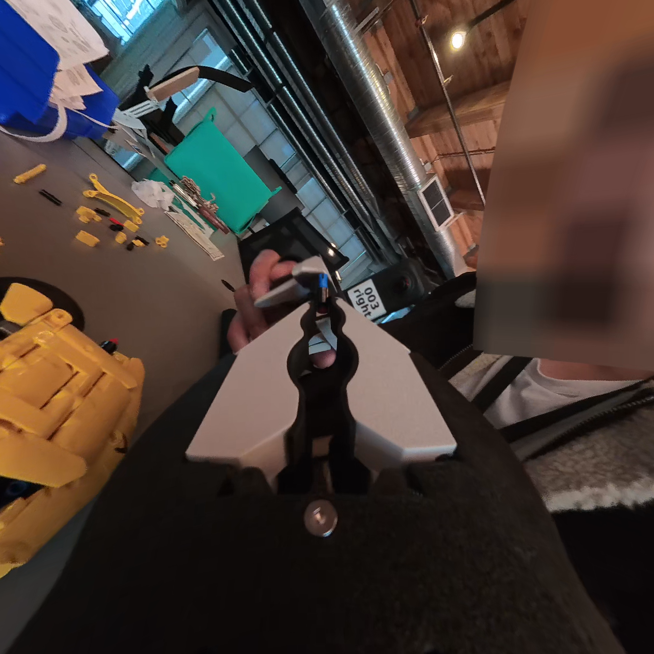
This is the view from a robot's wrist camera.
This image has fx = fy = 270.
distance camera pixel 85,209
29.6cm
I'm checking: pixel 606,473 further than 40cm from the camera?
no
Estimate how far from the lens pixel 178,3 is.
498.8cm
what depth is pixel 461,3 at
247.1cm
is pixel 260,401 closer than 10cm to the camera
yes
